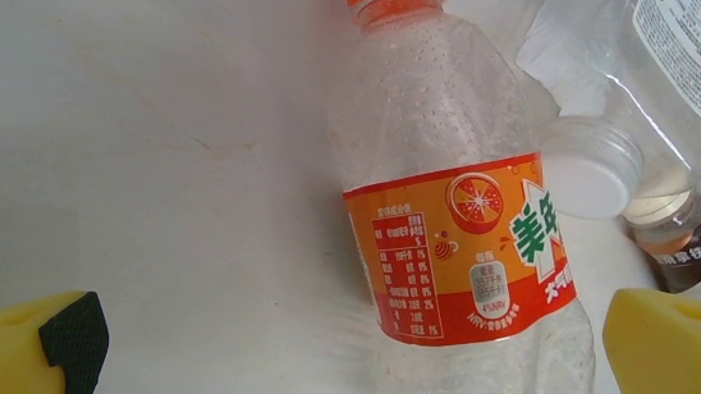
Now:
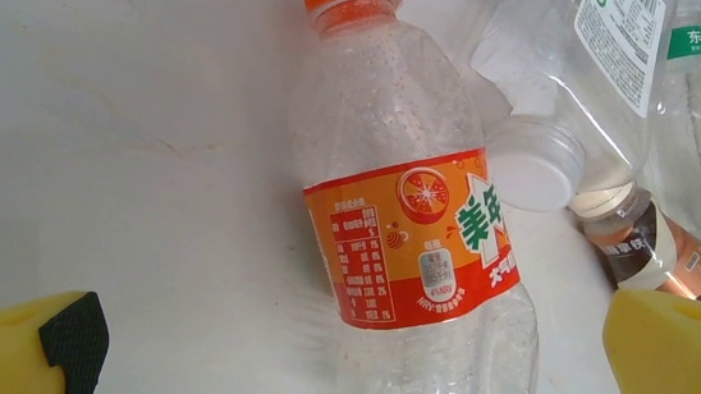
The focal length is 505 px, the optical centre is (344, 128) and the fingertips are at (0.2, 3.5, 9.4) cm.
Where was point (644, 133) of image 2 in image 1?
out of view
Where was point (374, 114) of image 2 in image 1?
[422, 114]
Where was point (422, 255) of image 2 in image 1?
[474, 267]
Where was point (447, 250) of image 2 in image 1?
[500, 262]
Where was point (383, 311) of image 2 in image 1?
[430, 326]
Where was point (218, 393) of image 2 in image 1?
out of view
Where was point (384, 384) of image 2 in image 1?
out of view
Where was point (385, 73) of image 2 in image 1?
[435, 70]
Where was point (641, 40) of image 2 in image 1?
out of view
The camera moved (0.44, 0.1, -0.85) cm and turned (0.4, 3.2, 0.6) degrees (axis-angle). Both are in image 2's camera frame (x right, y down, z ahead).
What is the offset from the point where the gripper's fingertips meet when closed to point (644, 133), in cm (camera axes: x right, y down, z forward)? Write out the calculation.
In image 1: out of view, so can't triangulate
Depth by eye ≈ 21.6 cm
Right of the camera ≈ 13.0 cm
Down from the camera ≈ 0.2 cm
Offset = (right, down, depth) - fingertips = (13.0, 0.2, 21.6) - (0.2, 3.5, 9.4) = (12.8, -3.3, 12.2) cm
If I closed now, would that point be between the fingertips? no
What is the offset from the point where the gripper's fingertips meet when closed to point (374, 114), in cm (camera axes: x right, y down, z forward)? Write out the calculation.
In image 1: (422, 114)
Lens distortion: small
With the camera's turn undone = (422, 114) rotated by (-0.4, -3.2, -0.6) degrees = (393, 117)
Disparity in x = 393 - 374 = 19 px
Pixels from centre = 393 - 344 = 49 px
Depth = (focal length · move right - pixels from centre · move ahead) / disparity = (505 · 0.44 - 49 · (-0.85)) / 19 = (222.2 - (-41.65)) / 19 = 263.85 / 19 = 13.9 cm
Right of the camera = (x - centre x) · depth / focal length = (374 - 344) · 13.9 / 505 = 0.8 cm
Down from the camera = (y - centre y) · depth / focal length = (114 - 128) · 13.9 / 505 = -0.4 cm
Offset = (right, down, depth) - fingertips = (0.8, -0.4, 13.9) - (0.2, 3.5, 9.4) = (0.6, -3.9, 4.5) cm
If I closed now, would that point be between the fingertips? no
